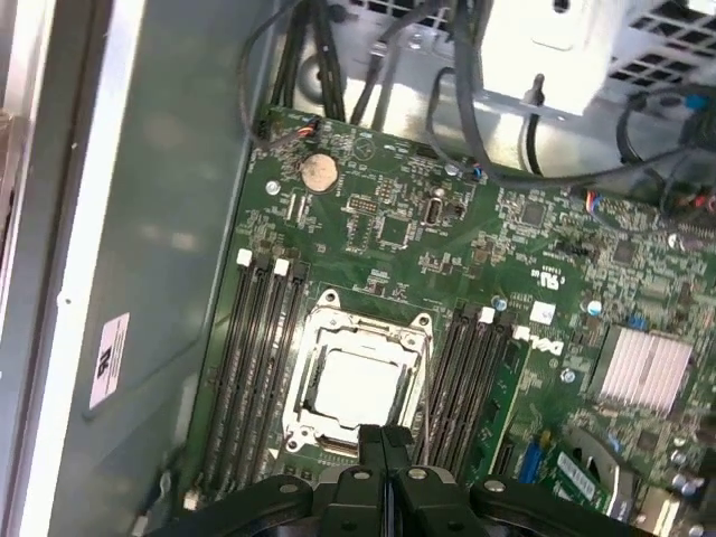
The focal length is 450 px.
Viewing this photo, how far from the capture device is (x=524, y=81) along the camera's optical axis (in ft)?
0.541

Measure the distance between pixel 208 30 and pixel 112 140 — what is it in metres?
0.082

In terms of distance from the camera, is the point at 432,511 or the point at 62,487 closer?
the point at 432,511

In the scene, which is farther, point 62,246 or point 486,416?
point 486,416

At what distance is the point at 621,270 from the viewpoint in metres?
0.258

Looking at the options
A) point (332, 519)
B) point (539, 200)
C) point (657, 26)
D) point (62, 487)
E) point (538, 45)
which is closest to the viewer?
point (332, 519)

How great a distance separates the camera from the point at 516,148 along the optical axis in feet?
0.858

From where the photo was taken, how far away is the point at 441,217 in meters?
0.254

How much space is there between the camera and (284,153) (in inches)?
9.82

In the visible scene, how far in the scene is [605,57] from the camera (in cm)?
16.4

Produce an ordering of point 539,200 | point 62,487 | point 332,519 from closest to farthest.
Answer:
1. point 332,519
2. point 62,487
3. point 539,200

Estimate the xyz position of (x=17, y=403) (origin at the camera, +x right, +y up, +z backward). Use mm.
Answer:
(-84, -32, -109)

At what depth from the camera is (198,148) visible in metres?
0.180

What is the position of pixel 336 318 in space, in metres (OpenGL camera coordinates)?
(-0.011, -0.025, -0.256)

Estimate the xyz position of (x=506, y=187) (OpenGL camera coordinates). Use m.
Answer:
(0.085, 0.050, -0.252)

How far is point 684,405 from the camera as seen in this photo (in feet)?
0.881

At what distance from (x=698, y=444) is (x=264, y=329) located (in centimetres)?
27.6

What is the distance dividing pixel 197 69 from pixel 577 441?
25.2cm

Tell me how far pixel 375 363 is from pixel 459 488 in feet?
0.500

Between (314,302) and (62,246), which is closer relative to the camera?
(62,246)

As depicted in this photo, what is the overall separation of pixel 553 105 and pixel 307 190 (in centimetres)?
13.4

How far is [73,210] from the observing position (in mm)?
104

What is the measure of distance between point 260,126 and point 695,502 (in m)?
0.346
